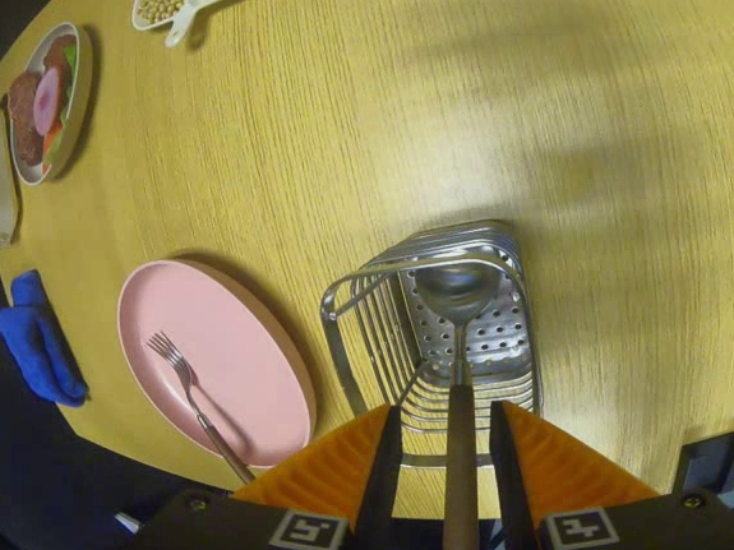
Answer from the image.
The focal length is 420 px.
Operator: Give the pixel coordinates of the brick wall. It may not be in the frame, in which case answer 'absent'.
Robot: absent
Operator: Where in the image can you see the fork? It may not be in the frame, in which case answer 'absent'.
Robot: (192, 391)
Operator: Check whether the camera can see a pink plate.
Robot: Yep.
